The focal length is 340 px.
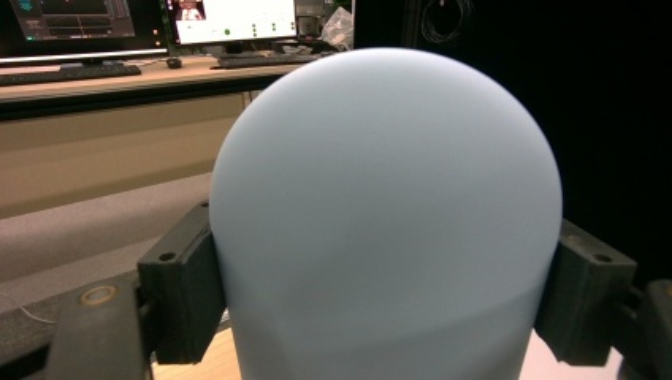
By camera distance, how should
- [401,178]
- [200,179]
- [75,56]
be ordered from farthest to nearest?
1. [200,179]
2. [75,56]
3. [401,178]

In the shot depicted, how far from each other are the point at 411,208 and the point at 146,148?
4.991 ft

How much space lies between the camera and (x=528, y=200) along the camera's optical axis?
6.8cm

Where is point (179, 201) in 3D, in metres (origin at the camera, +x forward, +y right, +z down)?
(1.967, -0.888, 0.072)

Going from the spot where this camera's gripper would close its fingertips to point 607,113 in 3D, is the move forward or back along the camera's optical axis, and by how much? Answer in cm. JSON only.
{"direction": "forward", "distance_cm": 63.6}

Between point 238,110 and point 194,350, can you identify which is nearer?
point 194,350

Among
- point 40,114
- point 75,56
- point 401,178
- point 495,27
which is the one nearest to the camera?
point 401,178

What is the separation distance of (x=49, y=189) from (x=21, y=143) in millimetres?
178

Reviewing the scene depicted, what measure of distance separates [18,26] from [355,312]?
1.820 m

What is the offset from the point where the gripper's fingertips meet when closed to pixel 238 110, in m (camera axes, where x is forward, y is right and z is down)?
(1.399, -0.434, -0.357)

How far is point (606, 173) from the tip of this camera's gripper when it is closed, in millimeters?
902

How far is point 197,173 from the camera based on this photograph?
1.535 m

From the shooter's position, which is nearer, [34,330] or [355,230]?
[355,230]

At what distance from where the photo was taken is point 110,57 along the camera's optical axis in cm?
147.4

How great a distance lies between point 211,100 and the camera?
143.2 cm

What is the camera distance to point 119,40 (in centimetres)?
146.6

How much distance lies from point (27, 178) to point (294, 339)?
1523mm

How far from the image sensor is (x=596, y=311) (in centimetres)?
6.9

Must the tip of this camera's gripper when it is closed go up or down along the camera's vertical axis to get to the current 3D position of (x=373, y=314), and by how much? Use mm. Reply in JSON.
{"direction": "down", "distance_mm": 18}

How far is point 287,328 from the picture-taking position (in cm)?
7.2

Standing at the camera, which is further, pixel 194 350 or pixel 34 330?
pixel 34 330

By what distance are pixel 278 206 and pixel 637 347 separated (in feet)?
0.233

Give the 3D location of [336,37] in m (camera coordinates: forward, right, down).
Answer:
(1.928, 0.013, -0.859)

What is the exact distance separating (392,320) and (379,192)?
0.026 m

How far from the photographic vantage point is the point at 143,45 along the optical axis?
4.994ft

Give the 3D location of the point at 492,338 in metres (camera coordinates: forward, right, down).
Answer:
(0.071, 0.033, 0.031)

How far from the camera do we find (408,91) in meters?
0.066
